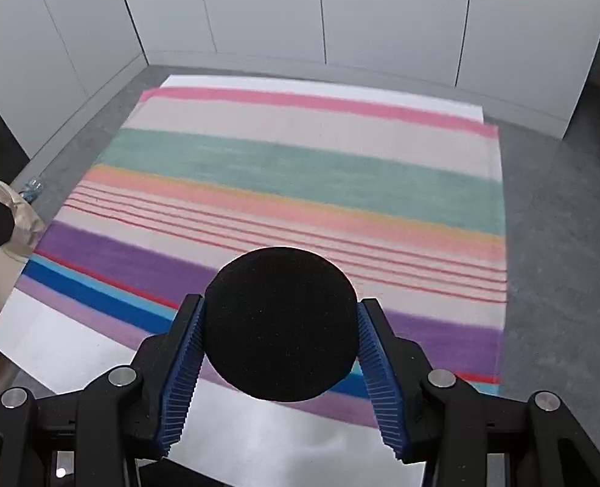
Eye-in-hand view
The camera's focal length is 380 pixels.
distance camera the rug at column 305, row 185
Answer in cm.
43.9 cm
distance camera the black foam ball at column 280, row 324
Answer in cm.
11.2 cm
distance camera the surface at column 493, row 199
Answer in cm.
40.5 cm
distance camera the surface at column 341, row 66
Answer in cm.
122.7 cm
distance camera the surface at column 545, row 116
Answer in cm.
103.6 cm
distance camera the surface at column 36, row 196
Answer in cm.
112.7 cm
